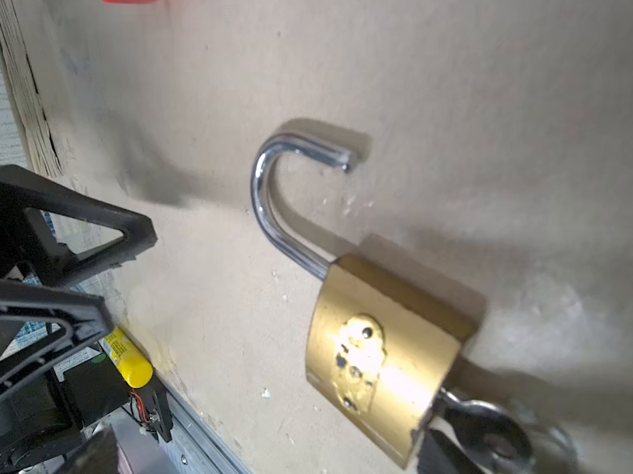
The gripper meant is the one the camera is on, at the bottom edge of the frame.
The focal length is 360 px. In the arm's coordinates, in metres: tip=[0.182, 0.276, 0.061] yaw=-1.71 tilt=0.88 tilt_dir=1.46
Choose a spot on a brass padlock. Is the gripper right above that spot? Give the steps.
Brass padlock: at (382, 354)
Going straight down, the gripper lands at: (330, 400)
Gap right in the picture ≈ 0.013 m
Gap up in the picture ≈ 0.026 m
Picture right, in the arm's axes = (cos(yaw), sin(yaw)) = (cos(-1.71), sin(-1.71)) = (-0.139, -0.990)
Picture up, in the arm's axes = (-sin(yaw), cos(yaw)) = (0.990, -0.139)
Move = gap right × picture right + gap up × picture up = 0.013 × (-0.139, -0.990) + 0.026 × (0.990, -0.139) = (0.024, -0.016) m
New position = tip + move = (0.182, 0.276) + (0.024, -0.016) = (0.206, 0.260) m
Length of the move = √(0.024² + (-0.016)²) = 0.029 m
Lined up (within 0.02 m)? 0.029 ≥ 0.02, so no
